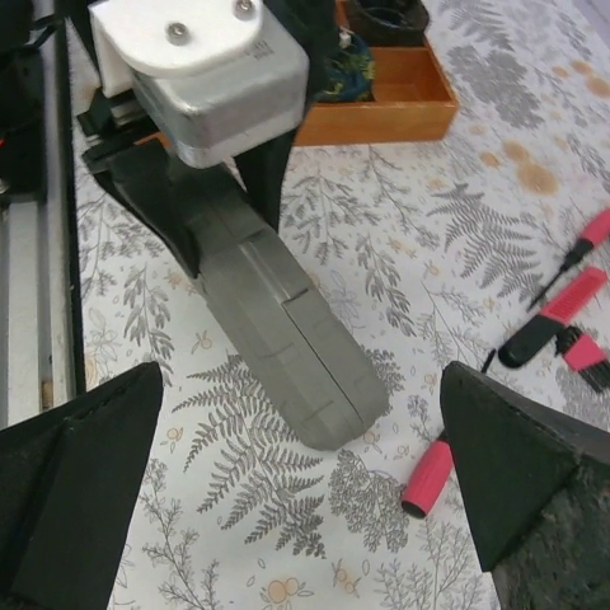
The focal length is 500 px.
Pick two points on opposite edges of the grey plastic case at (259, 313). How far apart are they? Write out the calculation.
Real size ≈ 5.7 cm
Endpoints: (229, 336), (308, 278)
Apparent size = √((308 - 229)² + (336 - 278)²) = 98 px
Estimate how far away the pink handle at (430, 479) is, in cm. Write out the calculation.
Real size ≈ 2.2 cm
Endpoints: (413, 471), (443, 486)
Apparent size = √((443 - 413)² + (486 - 471)²) = 34 px
Distance from the camera = focal length × real size / apparent size = 500 × 2.2 / 34 = 32.4 cm
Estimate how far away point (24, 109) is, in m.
0.435
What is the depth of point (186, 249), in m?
0.259
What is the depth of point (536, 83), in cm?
61.8
